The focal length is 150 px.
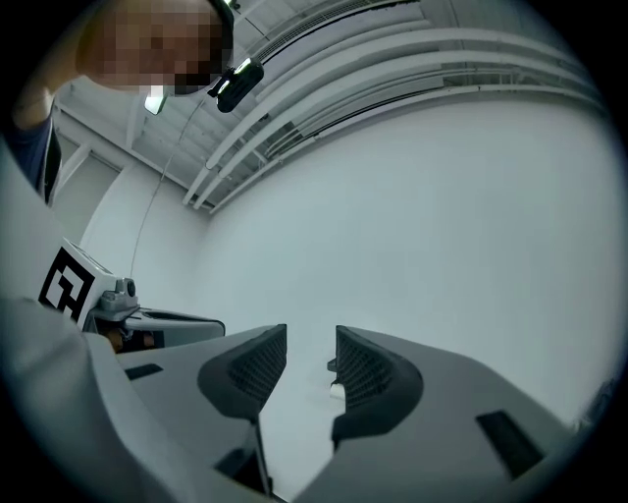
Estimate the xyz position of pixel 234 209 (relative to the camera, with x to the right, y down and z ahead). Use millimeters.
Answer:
(-910, -462, 1525)

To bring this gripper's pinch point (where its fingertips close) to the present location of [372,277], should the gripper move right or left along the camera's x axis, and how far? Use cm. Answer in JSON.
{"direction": "right", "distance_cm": 21.4}

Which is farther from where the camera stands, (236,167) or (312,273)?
(236,167)

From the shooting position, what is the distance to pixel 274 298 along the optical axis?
72.1cm

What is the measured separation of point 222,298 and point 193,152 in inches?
66.99

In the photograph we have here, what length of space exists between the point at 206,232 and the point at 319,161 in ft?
6.17

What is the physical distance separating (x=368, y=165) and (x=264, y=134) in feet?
3.03

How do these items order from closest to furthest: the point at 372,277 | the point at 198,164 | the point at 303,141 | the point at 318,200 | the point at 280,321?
the point at 372,277 < the point at 280,321 < the point at 318,200 < the point at 303,141 < the point at 198,164

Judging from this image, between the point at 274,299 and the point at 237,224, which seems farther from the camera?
the point at 237,224

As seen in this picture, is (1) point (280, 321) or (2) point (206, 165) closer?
(1) point (280, 321)

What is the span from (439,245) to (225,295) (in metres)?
1.29

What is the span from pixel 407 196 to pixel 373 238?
0.778ft

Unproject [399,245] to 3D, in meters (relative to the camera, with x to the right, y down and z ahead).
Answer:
(0.309, -0.020, 0.494)

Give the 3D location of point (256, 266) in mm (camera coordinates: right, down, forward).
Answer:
(-366, 102, 896)

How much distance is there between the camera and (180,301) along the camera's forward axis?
1399mm

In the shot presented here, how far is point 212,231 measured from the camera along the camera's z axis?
1703 millimetres

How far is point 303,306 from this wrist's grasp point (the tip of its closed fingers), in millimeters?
541

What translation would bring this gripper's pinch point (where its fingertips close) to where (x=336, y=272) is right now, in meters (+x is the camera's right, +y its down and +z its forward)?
(0.094, 0.036, 0.486)

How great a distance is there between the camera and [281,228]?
0.90 metres

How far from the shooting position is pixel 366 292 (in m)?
0.50

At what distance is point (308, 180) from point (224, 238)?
1.04m

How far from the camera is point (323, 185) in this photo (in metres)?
0.85

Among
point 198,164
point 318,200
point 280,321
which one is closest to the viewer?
point 280,321

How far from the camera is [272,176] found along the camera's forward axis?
50.97 inches

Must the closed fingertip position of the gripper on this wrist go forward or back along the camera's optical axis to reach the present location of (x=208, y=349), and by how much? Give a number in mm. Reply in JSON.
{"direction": "back", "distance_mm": 55}

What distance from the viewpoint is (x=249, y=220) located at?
1.18 meters

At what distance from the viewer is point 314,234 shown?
0.74 meters
